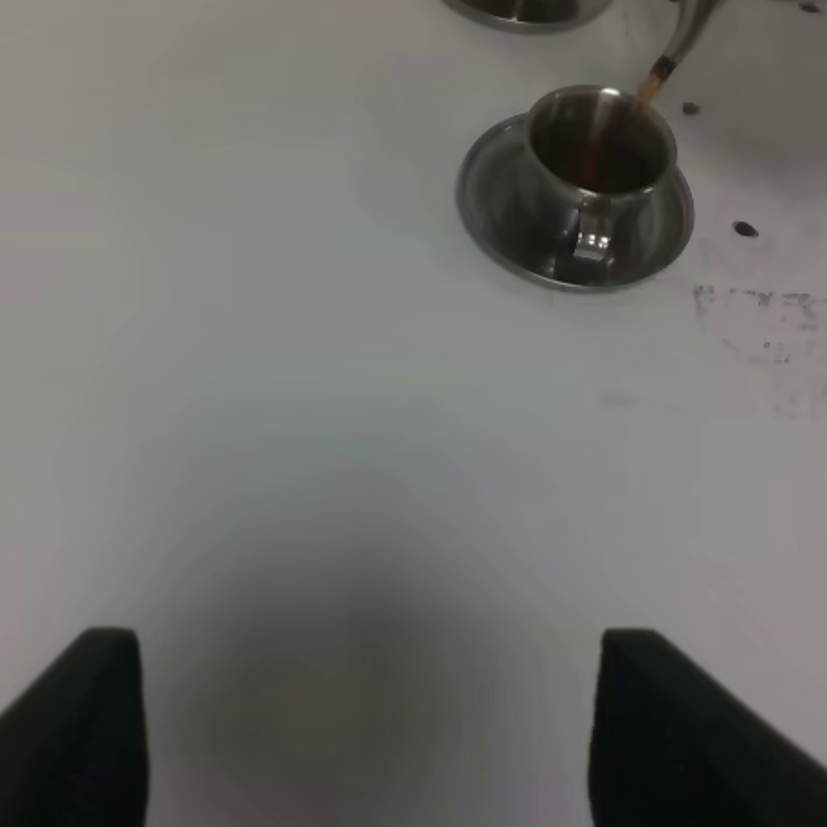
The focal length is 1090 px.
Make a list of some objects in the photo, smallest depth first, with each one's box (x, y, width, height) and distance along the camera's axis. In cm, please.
1. metal cup: [519, 86, 157, 195]; 46.0 cm
2. metal saucer: [456, 115, 238, 177]; 48.2 cm

